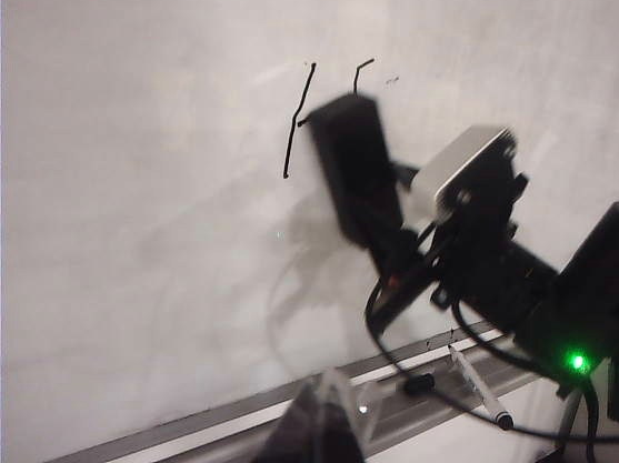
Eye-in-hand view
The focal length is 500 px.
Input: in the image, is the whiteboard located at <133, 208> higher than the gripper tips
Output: Yes
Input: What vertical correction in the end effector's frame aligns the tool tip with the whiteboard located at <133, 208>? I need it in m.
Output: Down by 0.086 meters
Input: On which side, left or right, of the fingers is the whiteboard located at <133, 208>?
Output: Left
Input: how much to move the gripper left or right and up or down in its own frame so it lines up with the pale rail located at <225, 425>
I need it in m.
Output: Left by 0.114 meters; down by 0.306 meters
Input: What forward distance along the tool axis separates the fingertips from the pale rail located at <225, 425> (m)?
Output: 0.222 meters
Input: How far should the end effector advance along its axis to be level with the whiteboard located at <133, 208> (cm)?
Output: 21.9 centimeters
